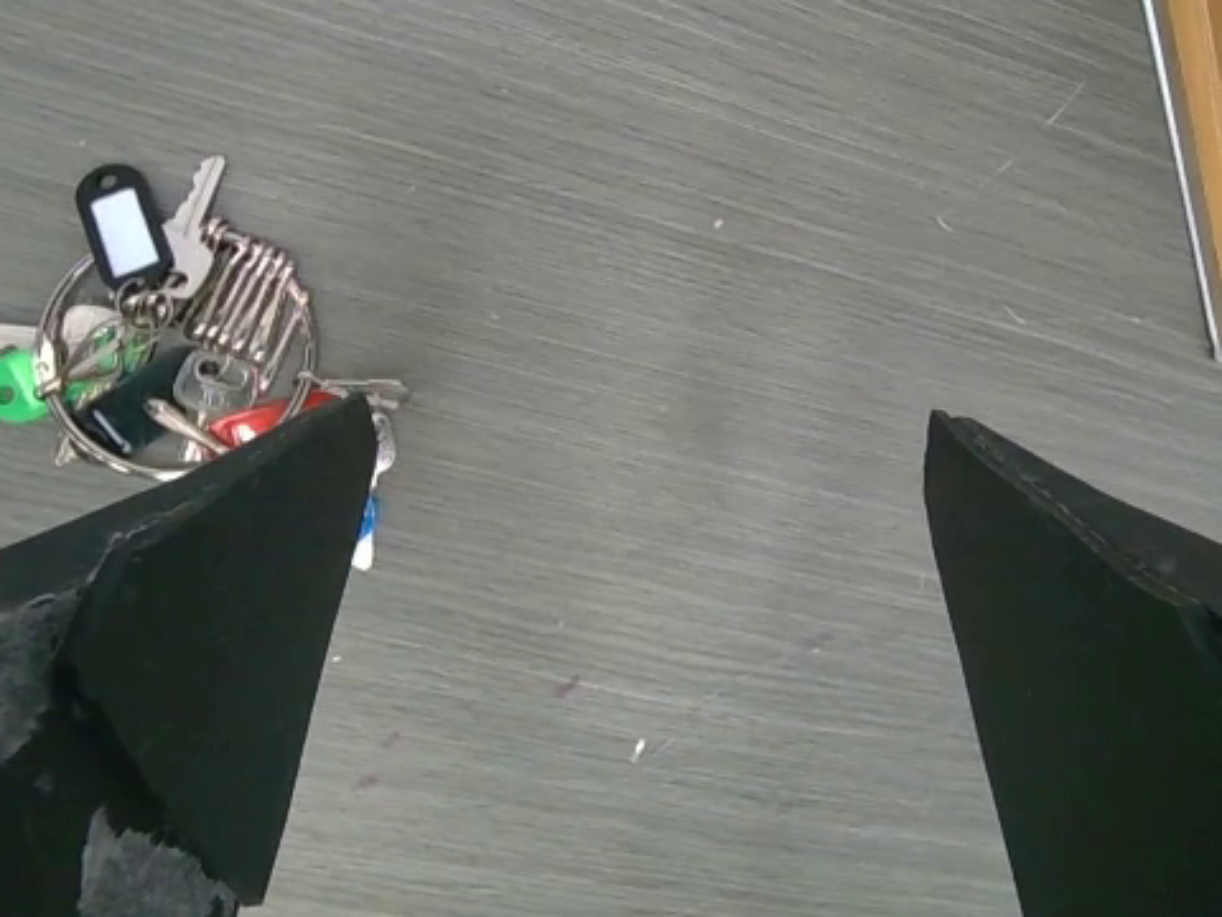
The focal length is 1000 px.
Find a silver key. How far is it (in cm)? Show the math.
Pixel: (184, 227)
Opposite edges: (181, 302), (198, 165)
Apparent size = √((198 − 181)² + (302 − 165)²) = 138 px
Actual size ≈ 4.7 cm
Distance from the camera = focal length × actual size / apparent size = 1000 × 4.7 / 138 = 34.1 cm
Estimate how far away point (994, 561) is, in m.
0.119
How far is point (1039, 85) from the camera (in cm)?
42.2
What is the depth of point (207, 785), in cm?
9.8
